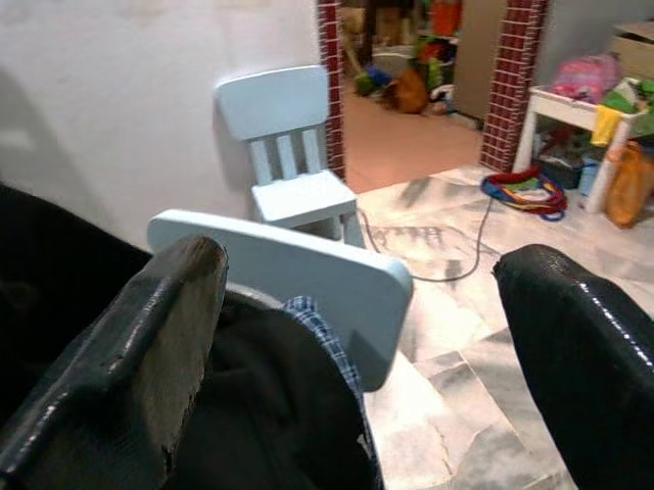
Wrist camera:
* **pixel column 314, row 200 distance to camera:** 1.24 meters.
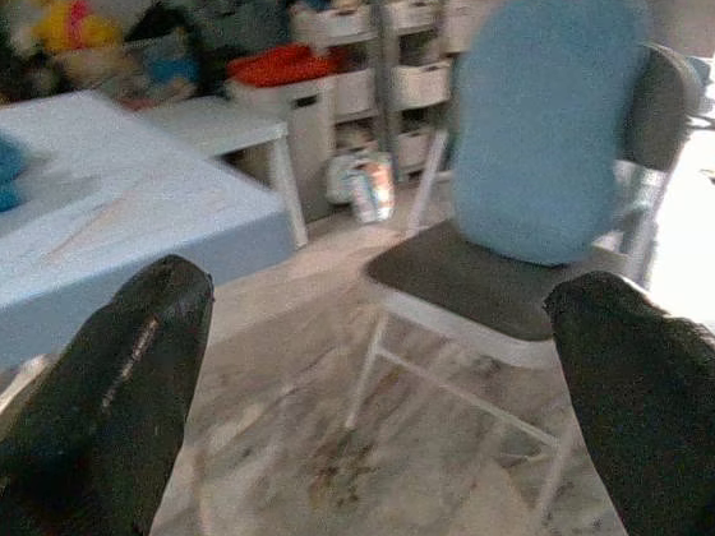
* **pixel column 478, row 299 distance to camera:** 0.82 meters.
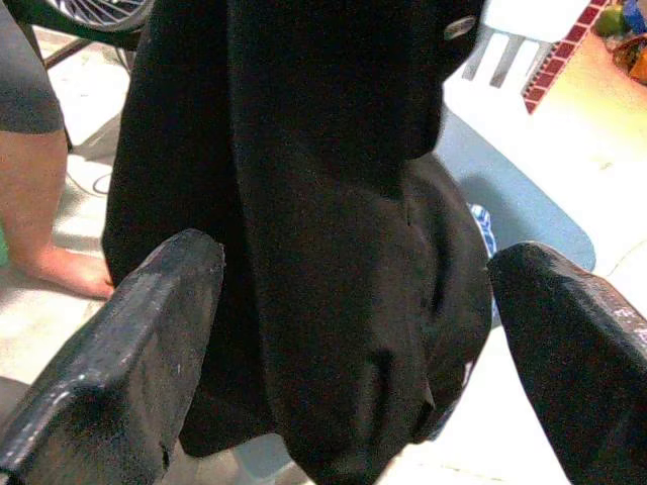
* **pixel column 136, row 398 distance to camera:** 0.06 meters.
